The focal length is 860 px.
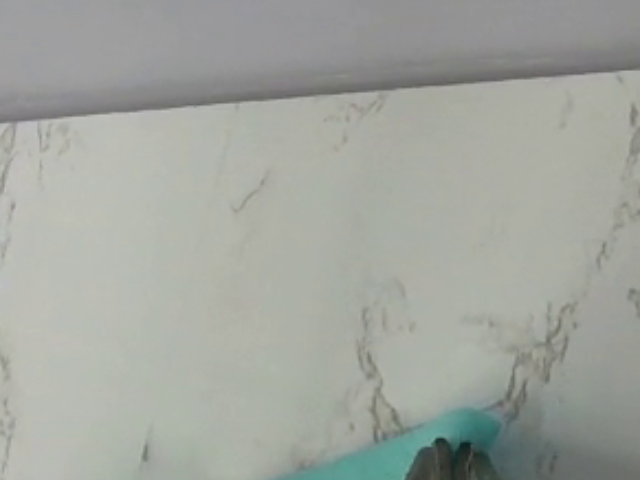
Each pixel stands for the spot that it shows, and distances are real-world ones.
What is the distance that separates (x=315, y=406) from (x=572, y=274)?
6.2 centimetres

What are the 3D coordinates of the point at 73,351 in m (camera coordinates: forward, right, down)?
(0.241, -0.065, 0.030)

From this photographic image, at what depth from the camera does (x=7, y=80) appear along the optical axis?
0.918 ft

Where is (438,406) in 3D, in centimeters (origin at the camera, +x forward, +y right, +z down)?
(16.4, 2.3, 3.2)

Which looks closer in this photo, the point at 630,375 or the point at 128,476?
the point at 630,375

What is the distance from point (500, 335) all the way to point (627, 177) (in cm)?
3.8

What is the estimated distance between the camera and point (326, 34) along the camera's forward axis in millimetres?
194

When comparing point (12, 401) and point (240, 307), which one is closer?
point (240, 307)

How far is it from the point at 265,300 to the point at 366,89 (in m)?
0.056

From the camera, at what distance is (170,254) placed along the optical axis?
0.756 ft

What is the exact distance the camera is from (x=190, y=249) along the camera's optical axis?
8.91 inches

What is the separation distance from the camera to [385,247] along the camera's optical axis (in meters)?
0.187

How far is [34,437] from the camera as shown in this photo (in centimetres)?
23.9

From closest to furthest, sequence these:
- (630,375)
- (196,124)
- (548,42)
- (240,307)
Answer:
(630,375)
(548,42)
(240,307)
(196,124)

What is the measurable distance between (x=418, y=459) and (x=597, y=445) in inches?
1.25

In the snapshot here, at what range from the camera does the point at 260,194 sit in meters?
0.217

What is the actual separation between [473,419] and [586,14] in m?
0.077

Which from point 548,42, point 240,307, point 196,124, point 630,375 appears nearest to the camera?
point 630,375

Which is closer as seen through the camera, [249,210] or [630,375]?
[630,375]

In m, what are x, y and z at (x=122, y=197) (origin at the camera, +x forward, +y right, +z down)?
(0.252, -0.053, -0.011)

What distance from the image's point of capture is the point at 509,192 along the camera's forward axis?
17.2 centimetres

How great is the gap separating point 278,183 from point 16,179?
0.112m

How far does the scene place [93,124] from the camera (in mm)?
273
